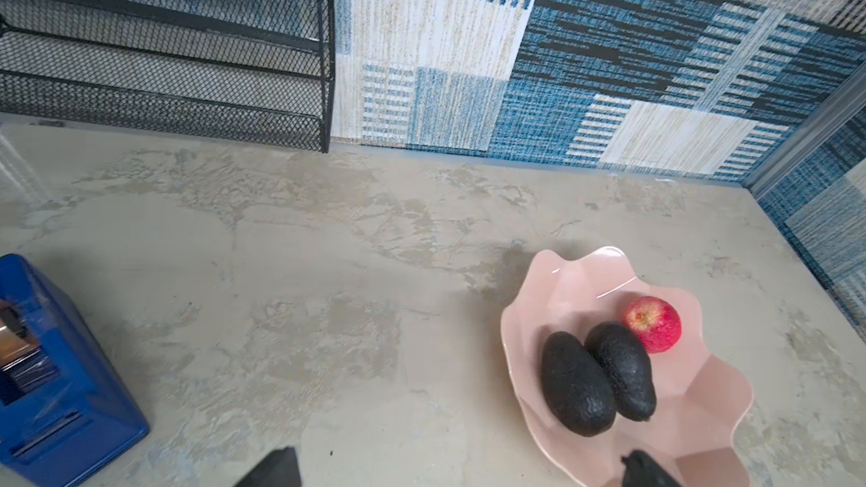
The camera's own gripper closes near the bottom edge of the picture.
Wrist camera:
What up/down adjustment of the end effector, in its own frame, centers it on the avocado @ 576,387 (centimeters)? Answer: It's 15.4 cm down in the gripper's frame.
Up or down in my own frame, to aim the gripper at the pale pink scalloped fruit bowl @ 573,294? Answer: It's down.
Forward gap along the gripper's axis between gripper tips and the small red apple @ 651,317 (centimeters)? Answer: 25.6 cm.
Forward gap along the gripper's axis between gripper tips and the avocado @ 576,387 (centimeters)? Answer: 18.5 cm.
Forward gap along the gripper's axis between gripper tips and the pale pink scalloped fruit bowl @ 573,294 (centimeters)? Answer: 30.4 cm.
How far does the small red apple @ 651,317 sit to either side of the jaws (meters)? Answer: Should be 0.194 m to the right.
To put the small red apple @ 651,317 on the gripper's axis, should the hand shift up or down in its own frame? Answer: The gripper should go down.
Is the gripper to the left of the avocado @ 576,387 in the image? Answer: yes
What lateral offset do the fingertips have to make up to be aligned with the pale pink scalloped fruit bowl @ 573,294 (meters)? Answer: It's 0.127 m to the right.
